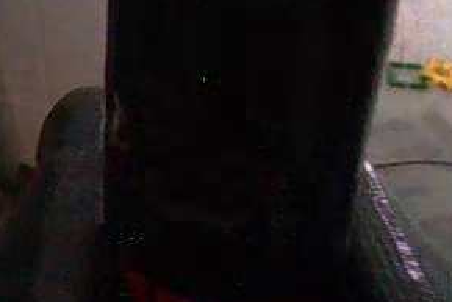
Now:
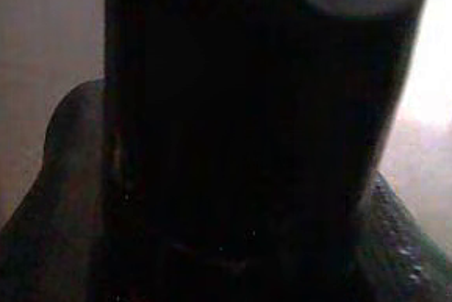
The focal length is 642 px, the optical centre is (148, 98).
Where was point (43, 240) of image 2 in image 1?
on the gripper
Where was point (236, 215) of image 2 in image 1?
on the gripper
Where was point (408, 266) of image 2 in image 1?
on the gripper
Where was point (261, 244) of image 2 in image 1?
on the gripper
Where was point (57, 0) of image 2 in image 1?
out of view
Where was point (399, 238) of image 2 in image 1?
on the gripper
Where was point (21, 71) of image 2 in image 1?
out of view
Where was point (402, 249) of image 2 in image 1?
on the gripper
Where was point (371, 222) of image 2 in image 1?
on the gripper
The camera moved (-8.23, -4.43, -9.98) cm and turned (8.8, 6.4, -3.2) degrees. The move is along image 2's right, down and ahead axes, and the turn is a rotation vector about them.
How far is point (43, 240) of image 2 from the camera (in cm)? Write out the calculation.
Match in image 1: it moves with the camera, so can't triangulate
Estimated depth ≈ 6.6 cm
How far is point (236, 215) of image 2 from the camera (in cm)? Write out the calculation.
Match in image 1: it moves with the camera, so can't triangulate
Estimated depth ≈ 5.8 cm
